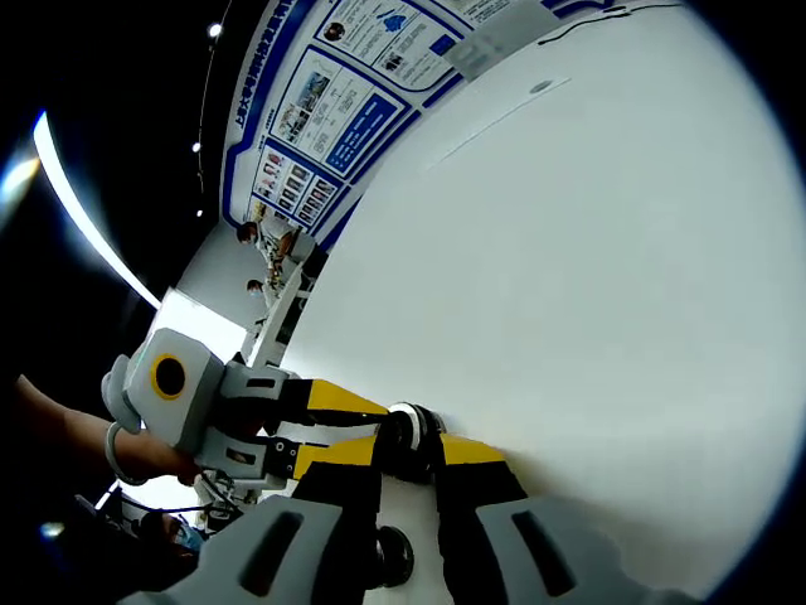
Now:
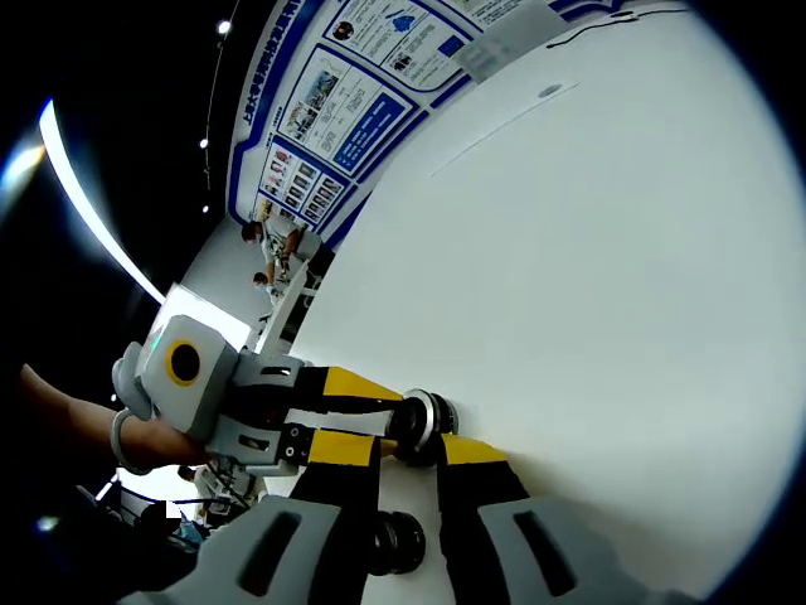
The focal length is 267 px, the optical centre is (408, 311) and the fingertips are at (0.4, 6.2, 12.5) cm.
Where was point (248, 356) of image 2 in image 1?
[234, 367]
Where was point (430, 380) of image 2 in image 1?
[415, 392]
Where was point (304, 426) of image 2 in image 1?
[289, 441]
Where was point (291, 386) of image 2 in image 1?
[276, 399]
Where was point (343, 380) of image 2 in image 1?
[327, 393]
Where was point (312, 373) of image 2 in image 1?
[297, 386]
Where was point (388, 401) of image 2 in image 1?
[373, 415]
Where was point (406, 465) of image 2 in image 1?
[396, 478]
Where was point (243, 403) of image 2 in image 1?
[230, 416]
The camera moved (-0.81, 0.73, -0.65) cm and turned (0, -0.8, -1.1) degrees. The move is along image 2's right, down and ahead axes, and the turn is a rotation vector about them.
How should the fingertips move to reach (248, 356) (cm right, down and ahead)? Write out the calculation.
Same point in image 1: (234, 367)
Lens distortion: too large to triangulate
Depth ≈ 16.8 cm
Right of the camera ≈ -11.6 cm
Down from the camera ≈ 3.2 cm
From the fingertips = (right, down, depth) - fingertips = (-11.6, 3.2, 16.8) - (0.4, 6.2, 12.5) = (-12.0, -3.0, 4.3) cm
Is that point where the fingertips would close? no
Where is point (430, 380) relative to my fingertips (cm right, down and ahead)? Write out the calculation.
Same point in image 1: (415, 392)
Lens distortion: small
Corrected for the turn = (415, 392) rotated by (0, 0.8, 1.1) degrees = (417, 392)
Disparity in x = 417 - 430 = -13 px
Pixels from centre = 417 - 408 = 9 px
Depth = (focal length · move right - pixels from centre · move ahead) / disparity = (267 · (-0.81) - 9 · (-0.65)) / (-13) = (-216.27 - (-5.85)) / (-13) = -210.42 / (-13) = 16.2 cm
Right of the camera = (x - centre x) · depth / focal length = (430 - 408) · 16.2 / 267 = 1.3 cm
Down from the camera = (y - centre y) · depth / focal length = (380 - 311) · 16.2 / 267 = 4.2 cm
From the fingertips = (right, down, depth) - fingertips = (1.3, 4.2, 16.2) - (0.4, 6.2, 12.5) = (0.9, -2.0, 3.7) cm
Is that point where the fingertips would close? no
